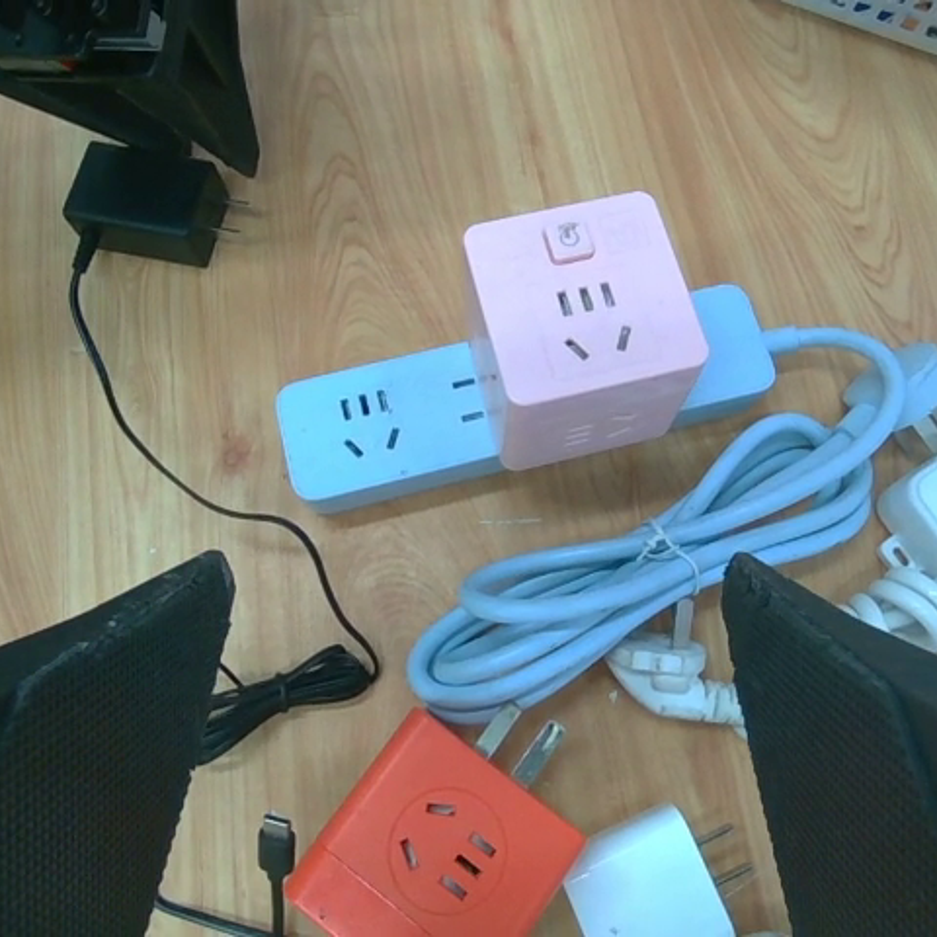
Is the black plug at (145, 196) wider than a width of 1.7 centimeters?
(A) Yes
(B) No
A
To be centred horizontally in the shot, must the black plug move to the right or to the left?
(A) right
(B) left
A
